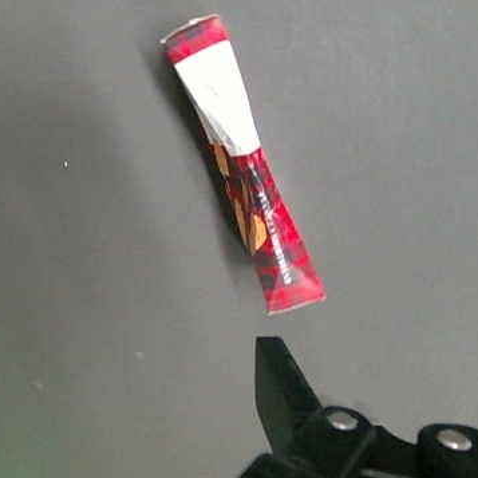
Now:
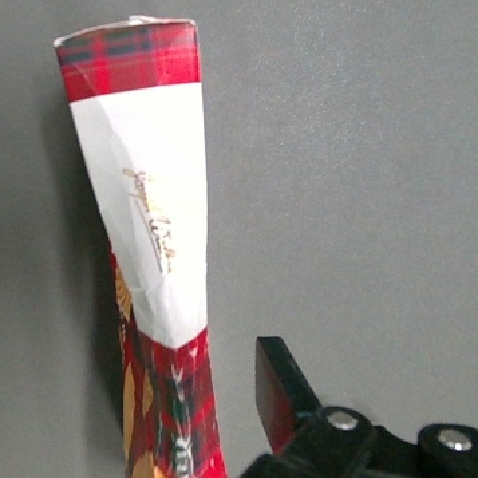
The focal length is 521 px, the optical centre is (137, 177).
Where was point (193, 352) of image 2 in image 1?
[256, 156]
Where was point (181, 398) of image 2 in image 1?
[255, 174]
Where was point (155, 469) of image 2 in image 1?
[255, 219]
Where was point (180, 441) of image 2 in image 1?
[259, 194]
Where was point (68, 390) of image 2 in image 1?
[206, 230]
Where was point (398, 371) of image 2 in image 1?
[397, 170]
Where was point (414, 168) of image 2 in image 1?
[372, 47]
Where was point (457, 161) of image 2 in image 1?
[398, 36]
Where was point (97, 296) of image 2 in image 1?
[208, 173]
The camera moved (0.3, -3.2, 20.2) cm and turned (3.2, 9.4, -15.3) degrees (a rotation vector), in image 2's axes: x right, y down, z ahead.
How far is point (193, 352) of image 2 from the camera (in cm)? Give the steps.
Same point in image 1: (256, 156)
Lens distortion: small
Without the rotation = (256, 156) rotated by (-3.2, -9.4, 15.3) degrees = (167, 205)
Disparity in y = 205 − 352 = -147 px
Pixels from centre = 205 − 177 = 28 px
Depth = (focal length × move down − pixels from centre × move ahead) / disparity = (521 × (-3.2) − 28 × 20.2) / (-147) = (-1667.2 − 565.6) / (-147) = -2232.8 / (-147) = 15.2 cm
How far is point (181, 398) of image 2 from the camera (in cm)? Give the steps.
Same point in image 1: (255, 174)
Lens distortion: small
Without the rotation = (255, 174) rotated by (-3.2, -9.4, 15.3) degrees = (162, 222)
Disparity in y = 222 − 398 = -176 px
Pixels from centre = 222 − 177 = 45 px
Depth = (focal length × move down − pixels from centre × move ahead) / disparity = (521 × (-3.2) − 45 × 20.2) / (-176) = (-1667.2 − 909) / (-176) = -2576.2 / (-176) = 14.6 cm
